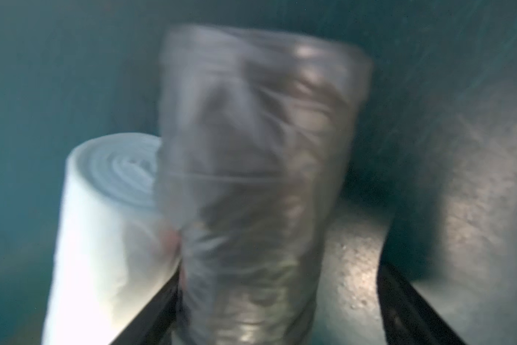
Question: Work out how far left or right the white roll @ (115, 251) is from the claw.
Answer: Probably 0.058 m left.

